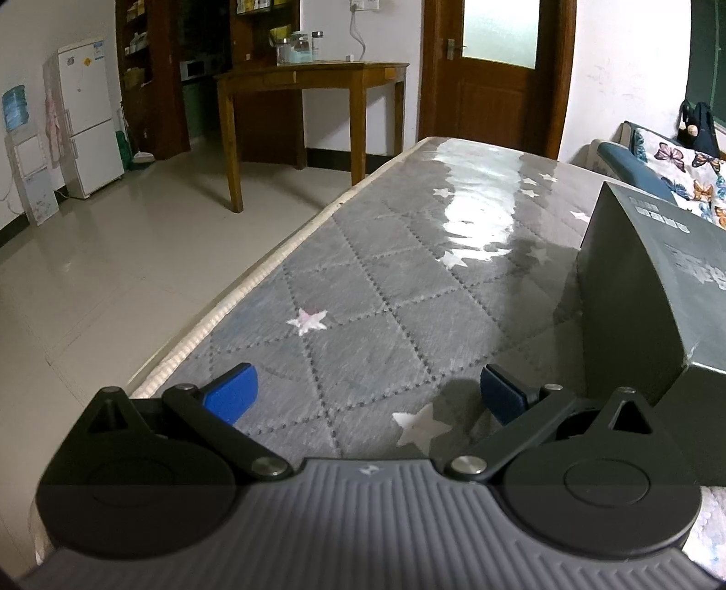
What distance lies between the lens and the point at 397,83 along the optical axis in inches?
67.47

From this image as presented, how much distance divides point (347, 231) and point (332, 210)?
0.133ft

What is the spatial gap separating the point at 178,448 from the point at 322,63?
1.45 meters

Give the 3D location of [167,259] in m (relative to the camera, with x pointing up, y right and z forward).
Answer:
(0.165, -0.942, 1.445)

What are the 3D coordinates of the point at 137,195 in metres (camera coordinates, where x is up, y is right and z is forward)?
(0.750, -1.740, 2.121)

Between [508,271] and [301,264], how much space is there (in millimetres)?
146

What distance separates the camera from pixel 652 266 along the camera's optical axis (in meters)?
0.11

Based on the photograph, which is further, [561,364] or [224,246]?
[224,246]

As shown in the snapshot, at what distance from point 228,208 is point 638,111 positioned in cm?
249.2

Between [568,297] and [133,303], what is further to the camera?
[133,303]

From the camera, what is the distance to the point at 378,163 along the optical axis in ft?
6.98

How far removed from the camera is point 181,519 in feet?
0.14

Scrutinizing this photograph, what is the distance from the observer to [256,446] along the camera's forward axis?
6.7cm

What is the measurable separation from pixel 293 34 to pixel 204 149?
1.80 m

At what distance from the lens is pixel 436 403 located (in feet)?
0.48

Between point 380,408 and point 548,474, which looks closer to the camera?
point 548,474

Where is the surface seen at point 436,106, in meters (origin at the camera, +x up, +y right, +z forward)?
(1.157, 0.447, 1.842)

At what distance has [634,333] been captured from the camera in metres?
0.12

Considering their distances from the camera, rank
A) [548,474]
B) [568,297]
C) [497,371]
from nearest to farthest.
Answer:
[548,474], [497,371], [568,297]

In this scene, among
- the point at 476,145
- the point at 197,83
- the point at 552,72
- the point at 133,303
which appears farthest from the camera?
the point at 197,83

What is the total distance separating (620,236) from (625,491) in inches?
6.82

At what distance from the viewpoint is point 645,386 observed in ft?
0.30

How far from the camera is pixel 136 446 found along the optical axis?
0.06 m
